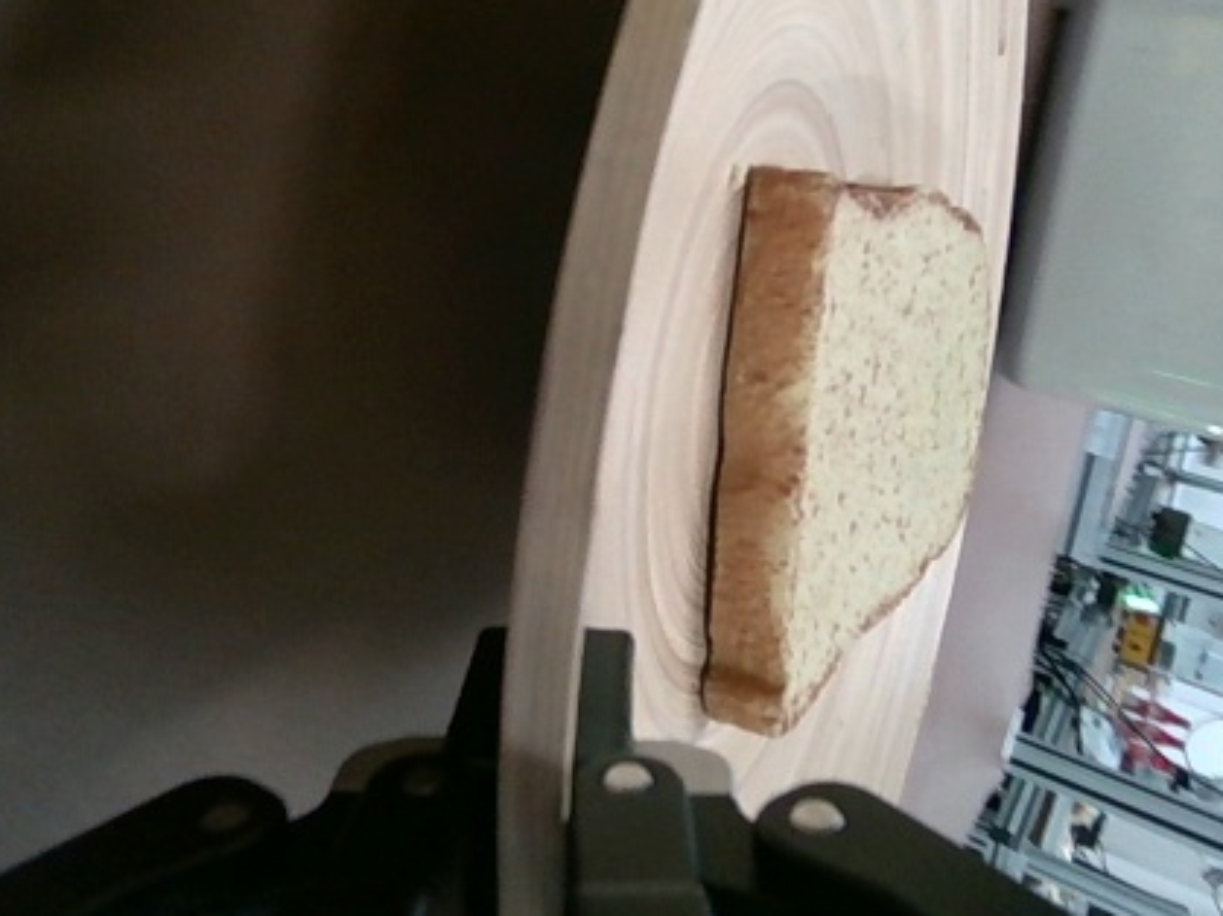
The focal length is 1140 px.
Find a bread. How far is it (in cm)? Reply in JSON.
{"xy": [856, 366], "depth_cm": 24.3}
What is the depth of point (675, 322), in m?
0.206
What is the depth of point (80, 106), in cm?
13.2
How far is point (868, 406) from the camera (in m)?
0.251
